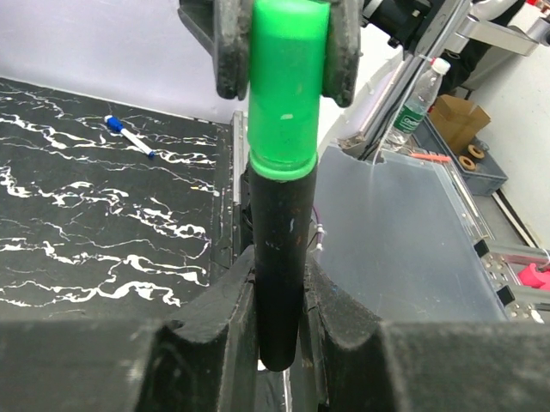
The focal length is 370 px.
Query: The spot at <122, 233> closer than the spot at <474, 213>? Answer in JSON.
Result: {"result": true}
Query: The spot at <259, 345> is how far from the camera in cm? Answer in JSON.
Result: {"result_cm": 12.3}
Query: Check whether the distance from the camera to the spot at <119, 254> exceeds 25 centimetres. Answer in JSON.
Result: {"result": true}
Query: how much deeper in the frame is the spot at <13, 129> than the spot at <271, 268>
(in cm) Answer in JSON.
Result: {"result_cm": 47.2}
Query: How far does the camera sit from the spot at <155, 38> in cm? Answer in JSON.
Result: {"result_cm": 65.9}
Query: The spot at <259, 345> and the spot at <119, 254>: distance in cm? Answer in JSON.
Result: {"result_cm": 41.8}
